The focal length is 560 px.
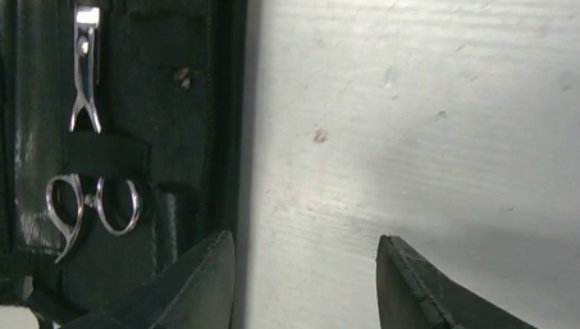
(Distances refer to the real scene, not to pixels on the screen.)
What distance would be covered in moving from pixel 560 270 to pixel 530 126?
0.153 feet

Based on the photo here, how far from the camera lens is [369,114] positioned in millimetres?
189

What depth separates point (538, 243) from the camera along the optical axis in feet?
0.56

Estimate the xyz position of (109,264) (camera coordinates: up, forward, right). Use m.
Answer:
(-0.043, 0.242, -0.077)

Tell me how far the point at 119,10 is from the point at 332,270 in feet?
0.42

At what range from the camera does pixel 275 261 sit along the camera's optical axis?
215 mm

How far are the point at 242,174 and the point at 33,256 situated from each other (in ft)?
0.38

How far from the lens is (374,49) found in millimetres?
185

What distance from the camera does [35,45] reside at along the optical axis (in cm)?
23.9

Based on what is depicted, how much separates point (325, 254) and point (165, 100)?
0.275 ft

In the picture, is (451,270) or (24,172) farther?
(24,172)

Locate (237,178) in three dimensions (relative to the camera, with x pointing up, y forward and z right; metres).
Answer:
(-0.005, 0.210, -0.019)

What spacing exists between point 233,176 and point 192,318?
0.369 ft

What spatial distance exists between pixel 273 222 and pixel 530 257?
92 mm

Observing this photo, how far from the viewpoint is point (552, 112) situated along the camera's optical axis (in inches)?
6.45

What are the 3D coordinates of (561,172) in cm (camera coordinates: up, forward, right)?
(-0.2, 16.5, 8.3)

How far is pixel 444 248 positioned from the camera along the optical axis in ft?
0.61

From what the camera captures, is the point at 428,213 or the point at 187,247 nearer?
the point at 428,213

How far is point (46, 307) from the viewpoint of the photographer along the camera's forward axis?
259mm

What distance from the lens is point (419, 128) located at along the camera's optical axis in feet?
0.60

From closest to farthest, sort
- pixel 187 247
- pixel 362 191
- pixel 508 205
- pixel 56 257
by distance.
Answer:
1. pixel 508 205
2. pixel 362 191
3. pixel 187 247
4. pixel 56 257

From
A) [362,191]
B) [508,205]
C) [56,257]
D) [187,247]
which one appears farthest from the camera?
[56,257]

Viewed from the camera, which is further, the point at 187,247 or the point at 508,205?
the point at 187,247
